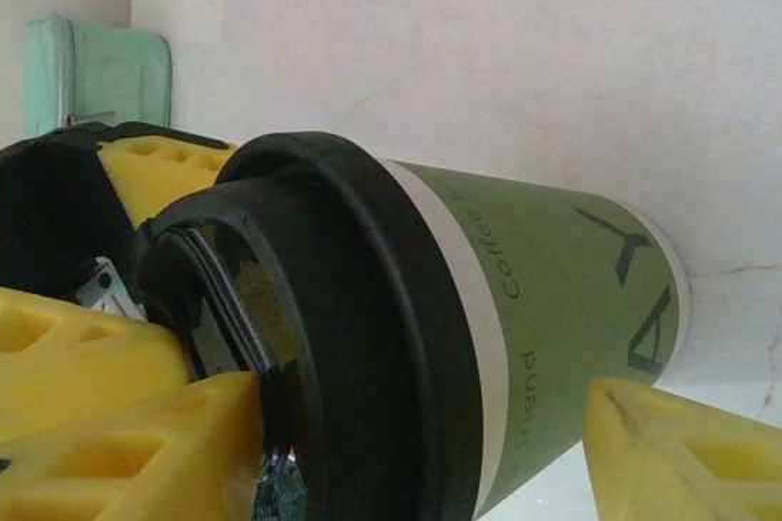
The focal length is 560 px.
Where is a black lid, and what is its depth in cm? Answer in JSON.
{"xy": [363, 356], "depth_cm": 7.9}
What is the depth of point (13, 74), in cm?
61.0
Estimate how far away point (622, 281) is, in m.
0.129
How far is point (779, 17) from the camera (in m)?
0.143
